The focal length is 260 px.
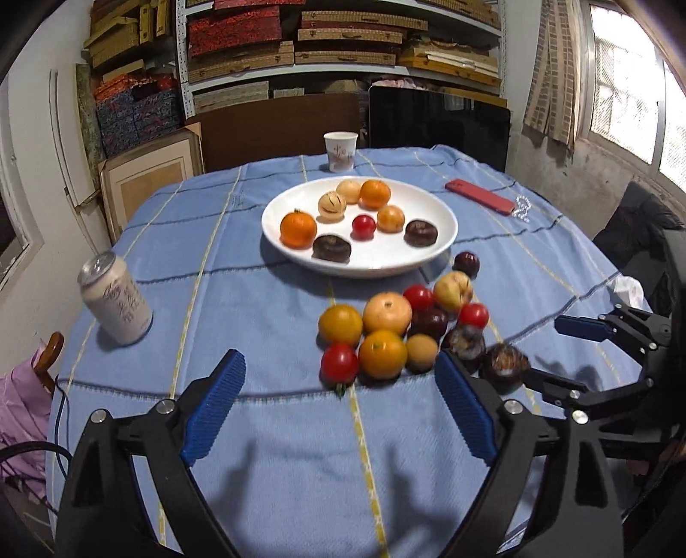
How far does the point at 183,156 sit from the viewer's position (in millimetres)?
1018

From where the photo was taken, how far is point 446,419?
17.0cm

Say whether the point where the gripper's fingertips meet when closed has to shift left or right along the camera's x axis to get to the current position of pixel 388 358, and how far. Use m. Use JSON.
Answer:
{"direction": "right", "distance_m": 0.035}

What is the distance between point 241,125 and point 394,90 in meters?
0.775

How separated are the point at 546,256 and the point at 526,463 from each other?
397mm

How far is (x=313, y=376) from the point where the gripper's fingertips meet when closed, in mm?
86

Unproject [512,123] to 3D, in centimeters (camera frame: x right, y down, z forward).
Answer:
(118.1, -108.5, 125.6)

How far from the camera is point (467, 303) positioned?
0.231 metres

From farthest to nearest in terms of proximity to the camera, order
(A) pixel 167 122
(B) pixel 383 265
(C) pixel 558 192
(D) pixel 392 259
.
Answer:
(C) pixel 558 192, (A) pixel 167 122, (D) pixel 392 259, (B) pixel 383 265

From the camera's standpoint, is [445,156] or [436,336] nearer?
[436,336]

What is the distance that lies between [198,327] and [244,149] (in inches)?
46.57

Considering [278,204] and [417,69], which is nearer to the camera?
[278,204]

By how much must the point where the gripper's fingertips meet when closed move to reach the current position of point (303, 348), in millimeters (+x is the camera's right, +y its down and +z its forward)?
(-31, 22, 93)

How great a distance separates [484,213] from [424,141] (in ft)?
3.491

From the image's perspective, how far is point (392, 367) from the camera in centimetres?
18.3

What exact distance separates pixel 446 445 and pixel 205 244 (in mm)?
376

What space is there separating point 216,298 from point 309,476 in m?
0.204

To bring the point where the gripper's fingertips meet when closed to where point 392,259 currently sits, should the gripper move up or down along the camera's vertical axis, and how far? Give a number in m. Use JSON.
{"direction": "up", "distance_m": 0.063}

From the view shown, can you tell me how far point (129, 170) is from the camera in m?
0.946

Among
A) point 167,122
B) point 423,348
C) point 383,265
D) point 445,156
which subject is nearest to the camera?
point 423,348

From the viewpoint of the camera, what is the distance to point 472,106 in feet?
3.716

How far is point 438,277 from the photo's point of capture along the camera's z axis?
0.286 metres

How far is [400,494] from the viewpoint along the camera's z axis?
0.130m

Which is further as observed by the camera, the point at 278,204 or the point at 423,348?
the point at 278,204

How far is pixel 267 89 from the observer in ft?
3.372

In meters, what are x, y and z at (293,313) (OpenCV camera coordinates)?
(-0.045, 0.030, 0.253)

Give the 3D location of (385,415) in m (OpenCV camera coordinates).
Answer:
(0.034, 0.098, 0.177)
